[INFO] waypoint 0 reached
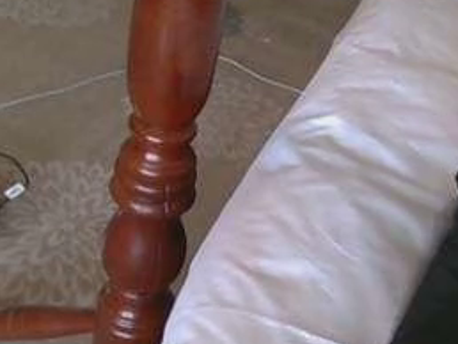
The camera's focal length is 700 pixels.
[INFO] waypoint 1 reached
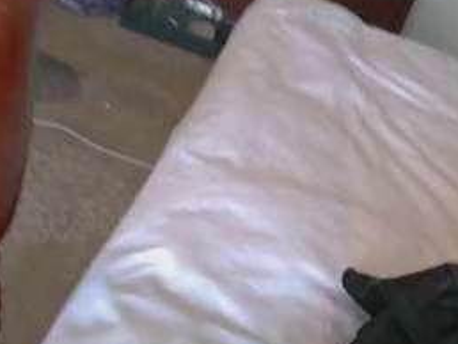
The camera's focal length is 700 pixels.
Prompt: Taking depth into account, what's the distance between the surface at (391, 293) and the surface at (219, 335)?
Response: 16.2 cm

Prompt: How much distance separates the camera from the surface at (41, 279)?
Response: 153.5 cm

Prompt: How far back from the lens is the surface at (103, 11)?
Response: 294.6 cm

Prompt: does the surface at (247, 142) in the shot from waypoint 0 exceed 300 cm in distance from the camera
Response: no

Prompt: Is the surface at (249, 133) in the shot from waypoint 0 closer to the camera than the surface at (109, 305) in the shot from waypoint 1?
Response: no

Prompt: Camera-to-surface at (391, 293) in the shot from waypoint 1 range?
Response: 61.9 cm

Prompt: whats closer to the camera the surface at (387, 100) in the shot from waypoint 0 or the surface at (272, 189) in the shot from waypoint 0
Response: the surface at (272, 189) in the shot from waypoint 0

